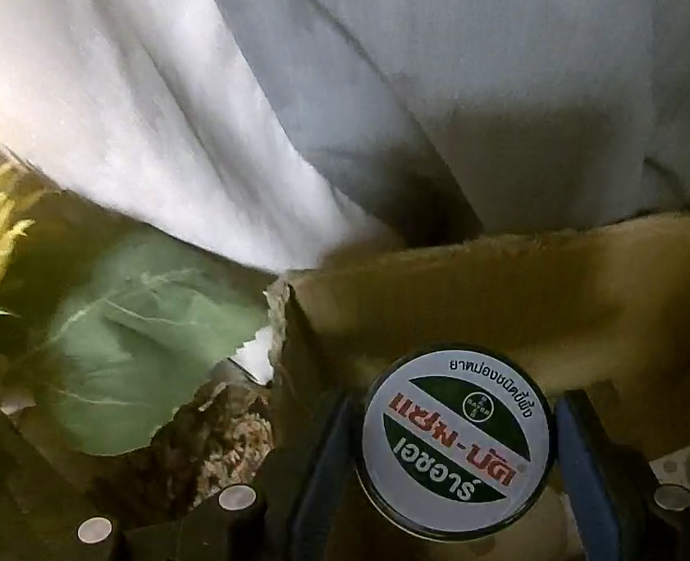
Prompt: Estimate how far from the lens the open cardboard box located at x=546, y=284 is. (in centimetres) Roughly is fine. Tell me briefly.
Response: It's 19 centimeters away.

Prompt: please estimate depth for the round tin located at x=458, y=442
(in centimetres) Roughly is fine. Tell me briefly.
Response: The round tin located at x=458, y=442 sits about 11 centimeters away.

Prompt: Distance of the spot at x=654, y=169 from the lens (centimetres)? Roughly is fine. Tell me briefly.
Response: Around 17 centimeters.

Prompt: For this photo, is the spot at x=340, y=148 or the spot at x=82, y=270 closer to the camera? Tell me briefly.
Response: Closer: the spot at x=82, y=270

